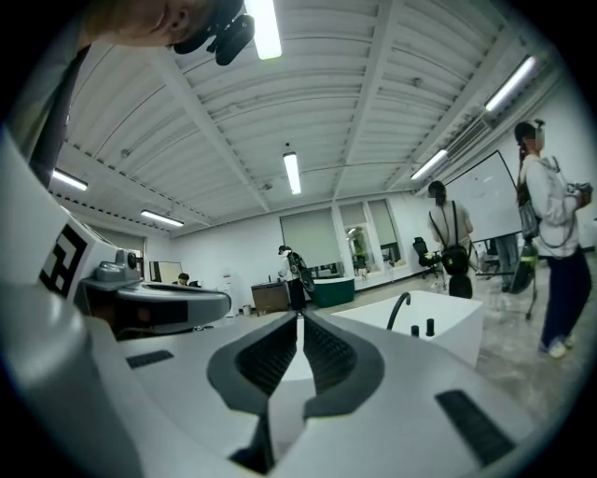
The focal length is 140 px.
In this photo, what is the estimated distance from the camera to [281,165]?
241.4 centimetres

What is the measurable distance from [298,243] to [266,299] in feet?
5.613

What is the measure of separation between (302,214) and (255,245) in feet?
5.321

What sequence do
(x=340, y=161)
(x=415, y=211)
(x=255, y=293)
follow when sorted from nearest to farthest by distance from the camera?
(x=340, y=161)
(x=255, y=293)
(x=415, y=211)

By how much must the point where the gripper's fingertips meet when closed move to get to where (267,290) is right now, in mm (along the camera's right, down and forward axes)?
(-773, 1115, 3039)

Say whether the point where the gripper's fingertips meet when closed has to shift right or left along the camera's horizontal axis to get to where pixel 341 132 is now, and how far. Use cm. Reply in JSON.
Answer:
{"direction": "right", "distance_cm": 64.9}

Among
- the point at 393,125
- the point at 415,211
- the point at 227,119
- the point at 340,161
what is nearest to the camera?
the point at 227,119

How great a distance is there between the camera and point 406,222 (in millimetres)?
3729

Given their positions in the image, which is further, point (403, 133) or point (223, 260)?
point (223, 260)

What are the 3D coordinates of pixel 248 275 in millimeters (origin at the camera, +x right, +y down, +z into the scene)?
(-1441, 971, 3713)

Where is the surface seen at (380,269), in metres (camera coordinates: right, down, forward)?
(2.238, 0.804, 3.637)

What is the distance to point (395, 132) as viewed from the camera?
1.817 metres

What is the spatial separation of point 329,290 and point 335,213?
7.143 ft

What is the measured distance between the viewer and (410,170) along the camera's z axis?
290.4 centimetres

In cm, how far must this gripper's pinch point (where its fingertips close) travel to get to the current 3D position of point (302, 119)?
219.3

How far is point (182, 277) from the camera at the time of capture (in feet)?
8.790

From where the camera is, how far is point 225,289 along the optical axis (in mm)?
3283

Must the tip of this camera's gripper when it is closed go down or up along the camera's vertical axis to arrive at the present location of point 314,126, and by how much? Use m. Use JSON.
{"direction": "up", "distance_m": 1.681}

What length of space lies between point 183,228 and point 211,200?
6.829 feet

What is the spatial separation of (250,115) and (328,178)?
2.220 metres

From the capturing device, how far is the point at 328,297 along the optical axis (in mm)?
2882

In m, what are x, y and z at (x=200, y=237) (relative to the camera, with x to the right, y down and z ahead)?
(-3.221, -0.103, 3.964)

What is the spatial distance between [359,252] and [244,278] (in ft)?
10.869

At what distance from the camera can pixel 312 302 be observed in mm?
3411

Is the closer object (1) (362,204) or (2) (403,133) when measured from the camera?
(2) (403,133)

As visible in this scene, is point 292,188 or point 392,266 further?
point 392,266

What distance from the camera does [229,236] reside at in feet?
12.871
